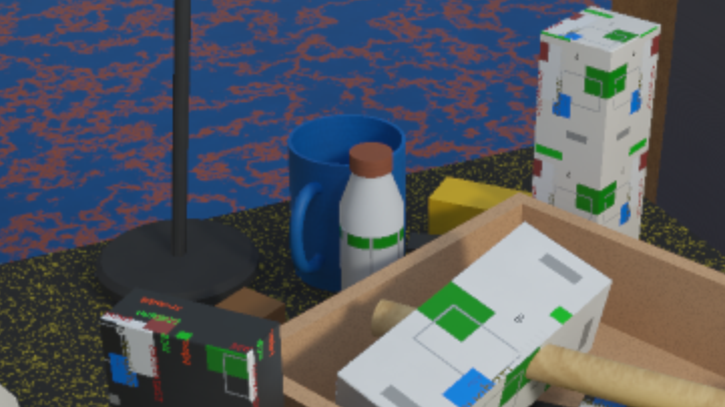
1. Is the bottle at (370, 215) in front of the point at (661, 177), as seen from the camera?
yes
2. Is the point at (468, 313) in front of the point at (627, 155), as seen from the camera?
yes
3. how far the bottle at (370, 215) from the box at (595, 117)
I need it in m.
approx. 0.174 m
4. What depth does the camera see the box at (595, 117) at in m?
approx. 1.005 m
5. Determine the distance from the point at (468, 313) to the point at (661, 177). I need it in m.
approx. 1.647 m
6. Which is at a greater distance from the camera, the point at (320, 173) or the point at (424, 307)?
the point at (320, 173)
